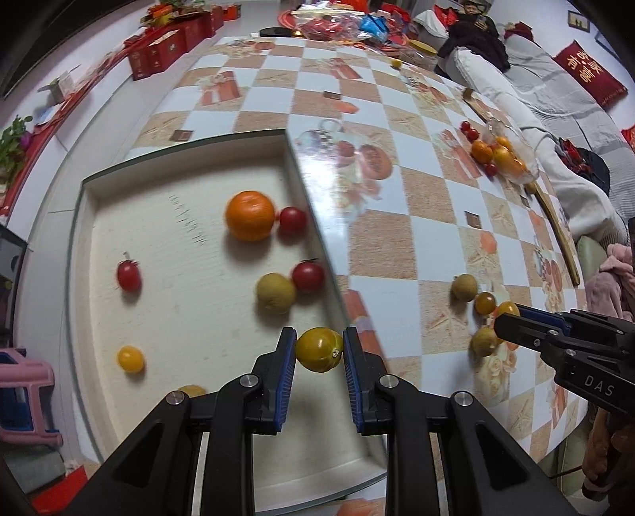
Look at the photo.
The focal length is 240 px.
How far back from the lens is the point at (x=242, y=305), in centimeters? A rough figure will do.
Answer: About 17 centimetres from the camera.
Next: the point at (x=510, y=176) or the point at (x=338, y=201), which is closer to the camera?
Answer: The point at (x=338, y=201) sits closer.
How far does the point at (x=423, y=341) lie from the point of view of this shot, in centimeters? A rough figure will do.
Answer: 19 centimetres from the camera.
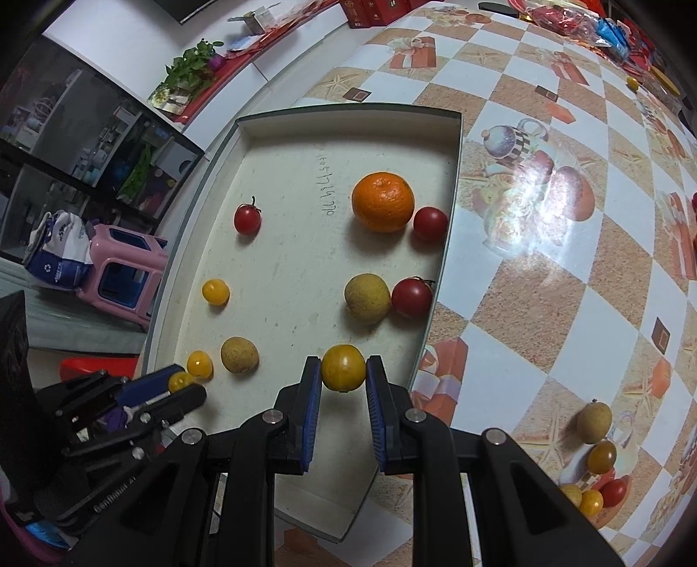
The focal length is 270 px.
How far back from the lens is the point at (x=308, y=435), in centimeters? A rough figure will do.
Answer: About 8 centimetres from the camera.
Next: the point at (x=347, y=361) or the point at (x=329, y=95), which is closer to the camera?
Answer: The point at (x=347, y=361) sits closer.
How far does the point at (x=516, y=431) lie from the point of view of this shot, in centimeters? A rough figure will do.
Answer: 12 centimetres from the camera.
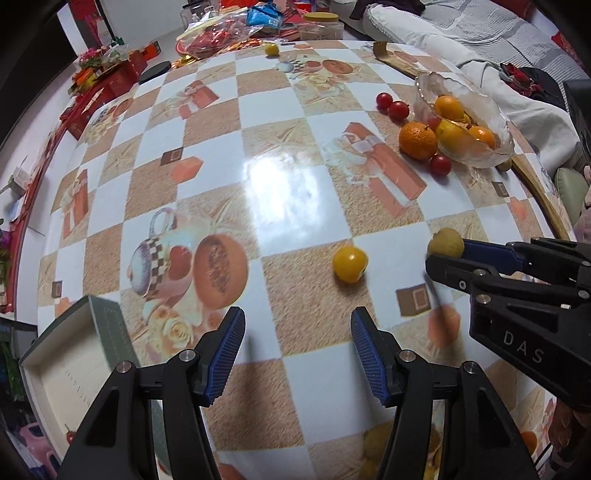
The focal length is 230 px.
How far back from the lens is the point at (x=360, y=231), in centimeters? A rough figure will do.
Answer: About 15 centimetres from the camera.
Next: the point at (x=389, y=387) or the point at (x=202, y=288), which is closer to the camera?
Answer: The point at (x=389, y=387) sits closer.
How far does the point at (x=119, y=307) lie from the point of view of this shot, in centimeters? A rough figure will do.
Answer: 14 centimetres from the camera.
